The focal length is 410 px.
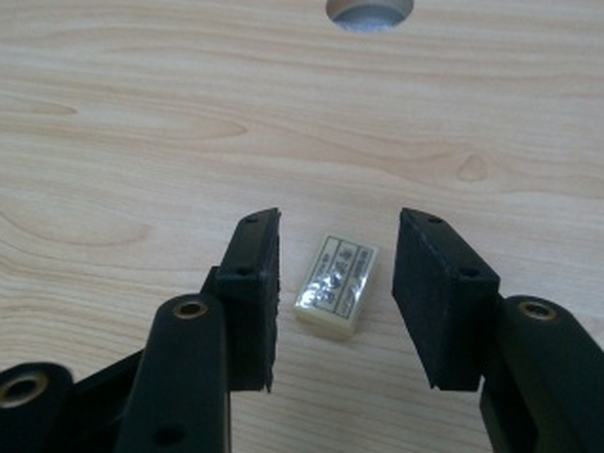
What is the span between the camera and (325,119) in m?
0.197

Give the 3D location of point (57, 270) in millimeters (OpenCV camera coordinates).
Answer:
(-104, 19, 173)

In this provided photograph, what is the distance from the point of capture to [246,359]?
0.271 ft

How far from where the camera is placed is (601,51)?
20.0cm

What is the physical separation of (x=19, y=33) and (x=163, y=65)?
113mm

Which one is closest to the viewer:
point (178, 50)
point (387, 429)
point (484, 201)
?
point (387, 429)

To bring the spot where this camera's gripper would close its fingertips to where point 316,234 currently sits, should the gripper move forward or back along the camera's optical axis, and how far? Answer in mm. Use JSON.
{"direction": "forward", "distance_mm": 56}

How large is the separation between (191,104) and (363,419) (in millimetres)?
167

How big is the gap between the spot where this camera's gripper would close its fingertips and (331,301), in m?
0.035

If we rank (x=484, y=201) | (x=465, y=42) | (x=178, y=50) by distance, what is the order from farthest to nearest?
(x=178, y=50) > (x=465, y=42) > (x=484, y=201)

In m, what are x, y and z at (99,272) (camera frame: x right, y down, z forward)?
(-0.085, 0.019, 0.171)

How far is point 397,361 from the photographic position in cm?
14.2

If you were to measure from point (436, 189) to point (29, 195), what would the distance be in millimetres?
189

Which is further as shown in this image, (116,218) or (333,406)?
(116,218)

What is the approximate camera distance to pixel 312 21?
0.233 meters

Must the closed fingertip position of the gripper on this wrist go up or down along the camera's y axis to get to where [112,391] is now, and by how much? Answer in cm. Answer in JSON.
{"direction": "down", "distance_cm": 2.0}

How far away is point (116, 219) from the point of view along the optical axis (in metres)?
0.183

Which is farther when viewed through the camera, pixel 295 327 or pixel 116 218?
pixel 116 218

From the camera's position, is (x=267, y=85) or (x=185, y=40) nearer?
(x=267, y=85)

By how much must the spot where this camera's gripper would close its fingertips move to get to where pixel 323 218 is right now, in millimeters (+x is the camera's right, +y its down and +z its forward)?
(1, -10, 59)

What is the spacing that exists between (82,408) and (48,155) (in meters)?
0.184

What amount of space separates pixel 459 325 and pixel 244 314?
4.1 cm

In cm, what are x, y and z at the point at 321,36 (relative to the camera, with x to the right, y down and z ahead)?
(1.1, -10.5, 22.7)

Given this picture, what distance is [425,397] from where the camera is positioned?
136mm

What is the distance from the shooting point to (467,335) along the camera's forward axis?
0.078 meters

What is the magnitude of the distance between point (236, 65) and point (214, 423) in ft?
0.681

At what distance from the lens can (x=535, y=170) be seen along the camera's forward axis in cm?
17.2
